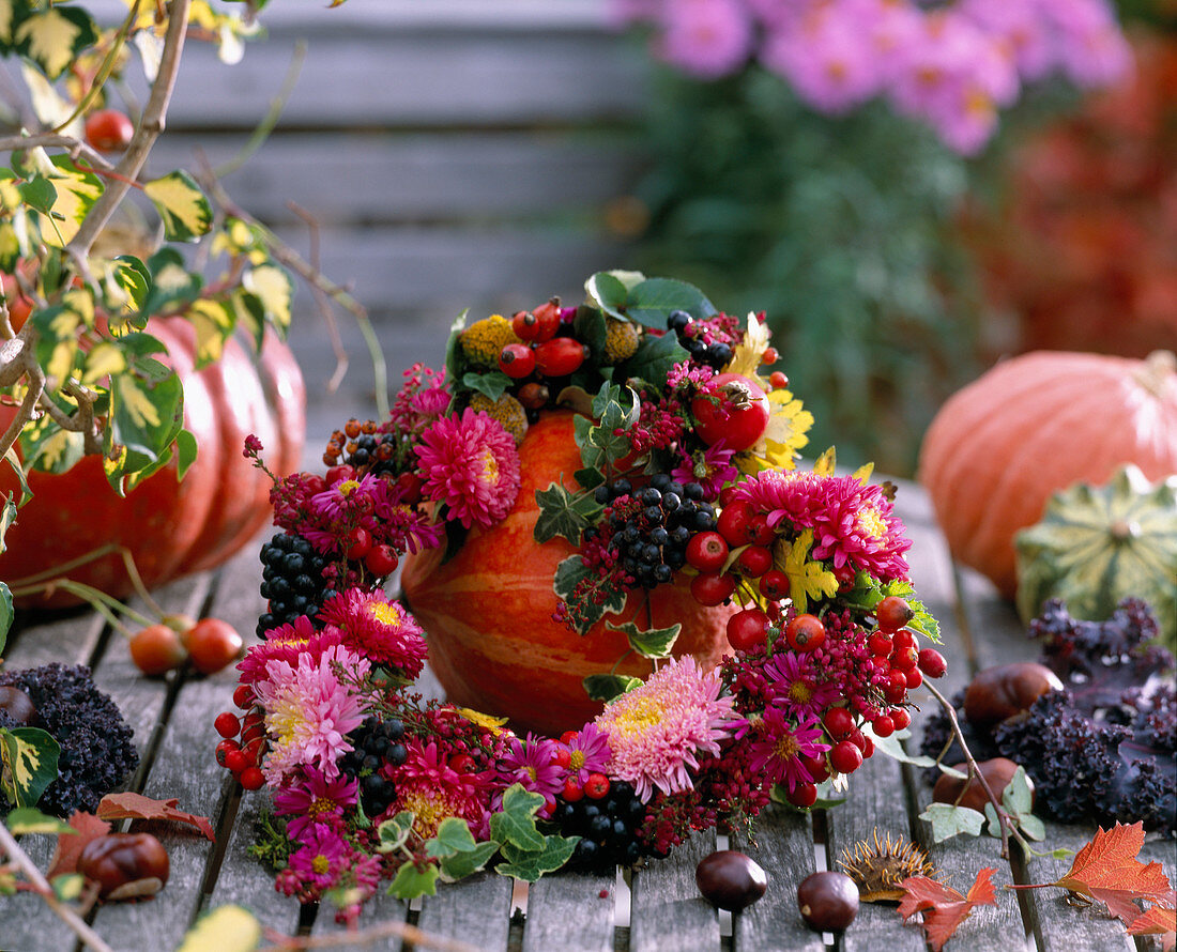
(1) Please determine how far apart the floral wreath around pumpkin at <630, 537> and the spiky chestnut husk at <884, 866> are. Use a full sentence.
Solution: The distance of the floral wreath around pumpkin at <630, 537> from the spiky chestnut husk at <884, 866> is about 17.8 centimetres.
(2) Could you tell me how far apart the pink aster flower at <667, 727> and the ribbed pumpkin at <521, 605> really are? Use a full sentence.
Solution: The ribbed pumpkin at <521, 605> lies at a distance from the pink aster flower at <667, 727> of about 10.3 centimetres.
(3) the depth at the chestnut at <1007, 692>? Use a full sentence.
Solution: The z-distance from the camera to the chestnut at <1007, 692> is 90.1 centimetres.
